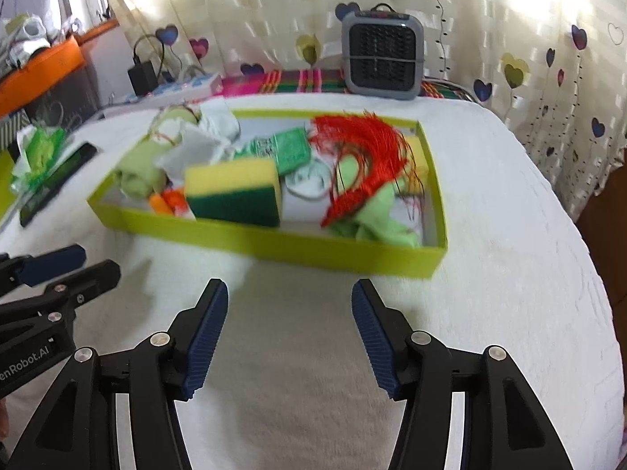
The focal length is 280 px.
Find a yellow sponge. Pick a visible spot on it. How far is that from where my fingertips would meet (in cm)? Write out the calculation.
Where the fingertips would meet: pixel (289, 290), depth ~ 12.9 cm
Yellow sponge: pixel (238, 191), depth ~ 16.0 cm
Ahead = object depth - fingertip depth = 16.0 - 12.9 = 3.1 cm
Right of the fingertips ~ -3.0 cm
Down from the fingertips ~ -5.1 cm
Straight-line distance = sqrt(ahead**2 + right**2 + down**2) = sqrt(3.1**2 + (-3.0)**2 + (-5.1)**2) = 6.7 cm
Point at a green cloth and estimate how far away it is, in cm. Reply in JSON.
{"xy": [372, 223], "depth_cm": 15.1}
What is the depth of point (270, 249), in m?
0.17
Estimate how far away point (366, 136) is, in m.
0.18
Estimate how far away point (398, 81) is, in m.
0.33
